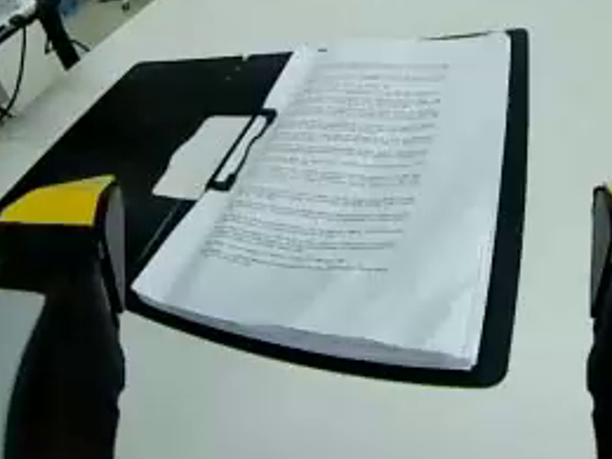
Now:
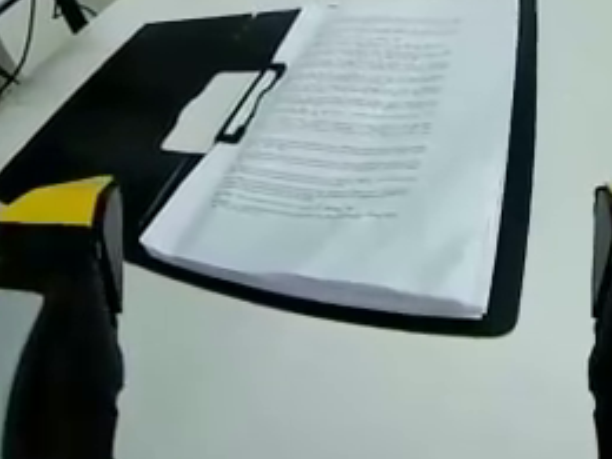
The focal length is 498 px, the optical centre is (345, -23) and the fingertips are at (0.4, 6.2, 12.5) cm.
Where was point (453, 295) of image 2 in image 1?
[443, 348]
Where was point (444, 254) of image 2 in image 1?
[435, 308]
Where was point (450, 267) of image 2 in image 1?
[441, 321]
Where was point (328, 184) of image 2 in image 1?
[319, 235]
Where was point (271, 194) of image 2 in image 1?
[262, 244]
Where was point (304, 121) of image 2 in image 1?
[295, 170]
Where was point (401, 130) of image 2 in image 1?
[391, 180]
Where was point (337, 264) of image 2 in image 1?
[329, 317]
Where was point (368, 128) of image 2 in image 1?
[358, 178]
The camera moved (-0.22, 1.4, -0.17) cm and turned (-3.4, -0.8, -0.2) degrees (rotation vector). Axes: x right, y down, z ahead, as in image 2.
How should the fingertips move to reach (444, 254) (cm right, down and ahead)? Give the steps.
In image 1: (435, 308)
Lens distortion: too large to triangulate
Depth by eye ≈ 21.6 cm
Right of the camera ≈ 4.9 cm
Down from the camera ≈ 13.8 cm
Offset = (right, down, depth) − fingertips = (4.9, 13.8, 21.6) − (0.4, 6.2, 12.5) = (4.5, 7.6, 9.1) cm
Is that point where the fingertips would close? no
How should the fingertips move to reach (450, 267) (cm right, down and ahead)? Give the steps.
In image 1: (441, 321)
Lens distortion: too large to triangulate
Depth by eye ≈ 20.9 cm
Right of the camera ≈ 5.1 cm
Down from the camera ≈ 14.1 cm
Offset = (right, down, depth) − fingertips = (5.1, 14.1, 20.9) − (0.4, 6.2, 12.5) = (4.7, 7.9, 8.4) cm
Is that point where the fingertips would close? no
